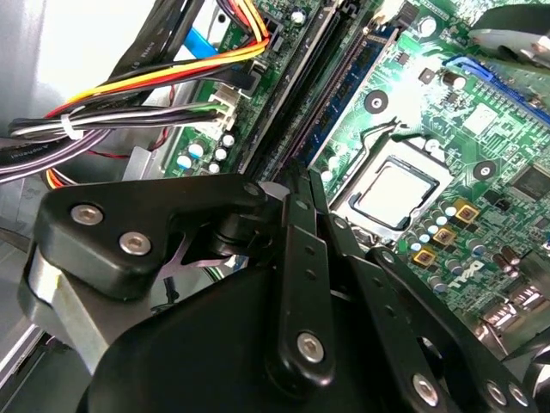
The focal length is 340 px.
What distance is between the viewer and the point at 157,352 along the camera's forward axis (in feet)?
0.19

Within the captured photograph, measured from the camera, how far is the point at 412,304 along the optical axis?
108mm

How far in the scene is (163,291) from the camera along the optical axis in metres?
0.26

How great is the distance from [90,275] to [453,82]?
0.17 metres

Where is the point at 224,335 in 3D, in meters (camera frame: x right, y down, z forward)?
(-0.010, 0.026, 0.067)

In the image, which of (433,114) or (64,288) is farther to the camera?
(433,114)

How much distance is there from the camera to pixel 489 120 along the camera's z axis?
17.4 cm

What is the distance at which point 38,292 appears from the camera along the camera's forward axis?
0.260 ft

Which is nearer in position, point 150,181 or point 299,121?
point 150,181

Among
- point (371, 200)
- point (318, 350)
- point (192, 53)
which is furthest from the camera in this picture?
point (371, 200)

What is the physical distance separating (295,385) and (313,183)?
10.5 centimetres

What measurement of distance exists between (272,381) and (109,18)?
188mm

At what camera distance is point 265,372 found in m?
0.06

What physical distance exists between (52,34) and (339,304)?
0.645 feet

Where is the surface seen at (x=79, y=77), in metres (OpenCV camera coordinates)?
(-0.108, -0.070, 0.187)

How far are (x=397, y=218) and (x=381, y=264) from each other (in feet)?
0.29

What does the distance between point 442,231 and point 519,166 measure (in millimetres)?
54

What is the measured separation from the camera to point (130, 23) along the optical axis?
0.566 feet

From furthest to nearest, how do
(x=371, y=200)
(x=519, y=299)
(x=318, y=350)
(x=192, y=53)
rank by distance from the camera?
(x=519, y=299) → (x=371, y=200) → (x=192, y=53) → (x=318, y=350)

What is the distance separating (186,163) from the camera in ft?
0.60

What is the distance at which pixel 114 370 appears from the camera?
5.3cm

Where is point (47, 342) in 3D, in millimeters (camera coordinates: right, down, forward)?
(-118, 73, 176)

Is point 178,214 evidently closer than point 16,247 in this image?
Yes
